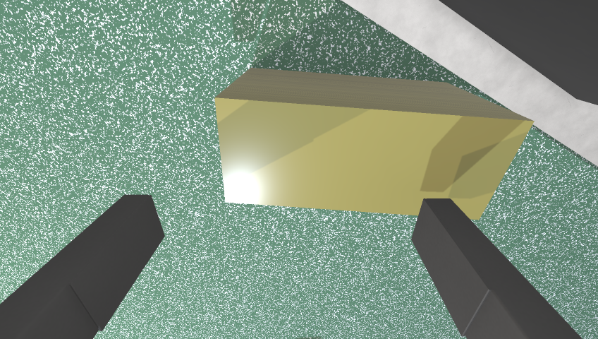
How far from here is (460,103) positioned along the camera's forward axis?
0.11 metres

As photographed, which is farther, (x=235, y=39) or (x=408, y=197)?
(x=235, y=39)

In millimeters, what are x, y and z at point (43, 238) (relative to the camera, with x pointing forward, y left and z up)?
(231, 233, -63)

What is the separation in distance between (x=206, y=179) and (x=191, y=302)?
167mm

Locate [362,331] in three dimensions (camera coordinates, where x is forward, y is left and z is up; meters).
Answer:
(0.295, -0.074, -0.189)

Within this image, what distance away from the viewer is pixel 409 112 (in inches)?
3.67

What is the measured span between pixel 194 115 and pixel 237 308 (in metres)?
0.22

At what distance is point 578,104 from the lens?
769 millimetres

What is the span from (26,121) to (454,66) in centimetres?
87.8

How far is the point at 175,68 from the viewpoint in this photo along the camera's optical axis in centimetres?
15.3

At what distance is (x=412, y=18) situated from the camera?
668 millimetres

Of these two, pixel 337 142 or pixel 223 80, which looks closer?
pixel 337 142

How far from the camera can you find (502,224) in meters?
0.21

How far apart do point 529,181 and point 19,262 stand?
0.46m

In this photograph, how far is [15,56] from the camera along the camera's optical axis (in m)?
0.15

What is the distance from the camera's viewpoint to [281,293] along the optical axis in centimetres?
26.3

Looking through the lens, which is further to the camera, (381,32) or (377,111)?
(381,32)
